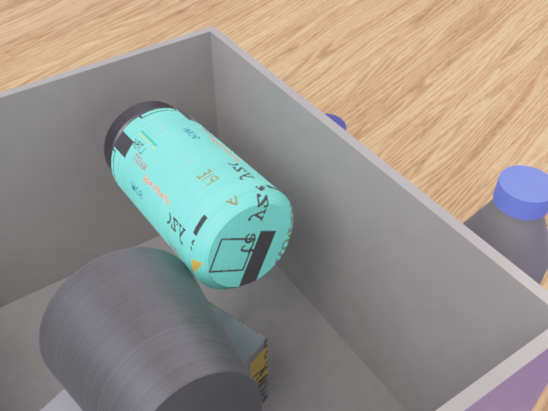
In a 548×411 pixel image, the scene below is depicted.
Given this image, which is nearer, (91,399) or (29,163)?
(91,399)

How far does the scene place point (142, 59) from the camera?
15.97 inches

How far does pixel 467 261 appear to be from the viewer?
28.9cm

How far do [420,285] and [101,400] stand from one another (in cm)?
17.2

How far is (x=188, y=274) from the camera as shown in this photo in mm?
313

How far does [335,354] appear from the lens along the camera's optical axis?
431 millimetres

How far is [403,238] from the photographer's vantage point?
12.82 inches

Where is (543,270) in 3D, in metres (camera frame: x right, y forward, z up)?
(0.152, 0.347, -0.036)

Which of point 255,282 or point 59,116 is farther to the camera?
point 255,282

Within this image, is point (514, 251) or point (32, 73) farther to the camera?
point (32, 73)

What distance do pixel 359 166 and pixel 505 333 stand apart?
0.368 feet

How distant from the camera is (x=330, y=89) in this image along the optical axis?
2.219ft

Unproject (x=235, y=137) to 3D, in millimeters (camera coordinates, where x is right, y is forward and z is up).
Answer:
(-29, 459, 51)

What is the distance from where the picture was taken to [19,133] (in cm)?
38.6

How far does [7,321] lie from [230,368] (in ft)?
0.879

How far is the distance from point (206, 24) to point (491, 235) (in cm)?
54.6

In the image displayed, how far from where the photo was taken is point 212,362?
25.0cm
